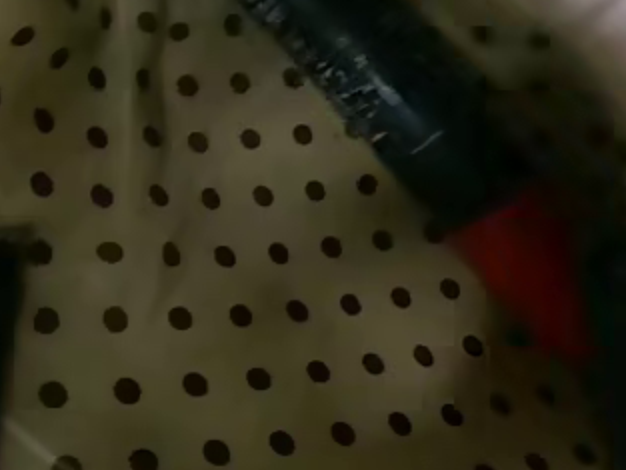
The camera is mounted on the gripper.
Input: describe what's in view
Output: A dim close-up of pale fabric with dark polka dots, with a worn black object and a red patch at its end on the upper right.
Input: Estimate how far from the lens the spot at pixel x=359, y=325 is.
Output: 11.5 cm
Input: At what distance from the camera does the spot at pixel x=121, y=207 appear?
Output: 10.8 cm
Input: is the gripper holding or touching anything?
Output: Can't tell, it's too dark and close to make out a clear grip on anything.
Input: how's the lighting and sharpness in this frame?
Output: dark and somewhat blurry
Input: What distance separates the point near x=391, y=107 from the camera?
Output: 10.8 cm
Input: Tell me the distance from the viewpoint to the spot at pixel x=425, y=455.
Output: 11.1 cm
